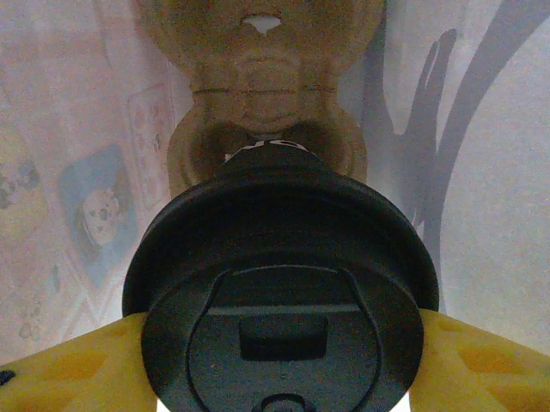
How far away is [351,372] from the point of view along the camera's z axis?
0.257ft

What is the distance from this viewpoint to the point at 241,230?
0.075 meters

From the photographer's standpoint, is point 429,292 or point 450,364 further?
point 429,292

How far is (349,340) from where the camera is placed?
74 mm

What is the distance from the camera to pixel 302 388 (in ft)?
0.263

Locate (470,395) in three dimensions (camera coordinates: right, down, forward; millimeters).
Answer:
(35, 34, 60)

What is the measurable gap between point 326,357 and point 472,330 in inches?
1.39

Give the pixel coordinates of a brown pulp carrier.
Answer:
(266, 87)

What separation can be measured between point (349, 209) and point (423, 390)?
0.046 m

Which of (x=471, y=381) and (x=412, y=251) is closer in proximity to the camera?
(x=471, y=381)

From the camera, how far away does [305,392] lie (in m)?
0.081

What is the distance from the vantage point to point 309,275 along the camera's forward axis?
0.224ft

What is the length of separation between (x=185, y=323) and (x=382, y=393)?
5.1 centimetres

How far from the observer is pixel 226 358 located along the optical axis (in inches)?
2.96

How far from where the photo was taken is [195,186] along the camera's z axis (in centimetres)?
8.3

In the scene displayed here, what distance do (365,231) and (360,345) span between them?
26 millimetres

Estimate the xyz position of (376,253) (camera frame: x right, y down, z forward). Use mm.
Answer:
(23, 11, 77)
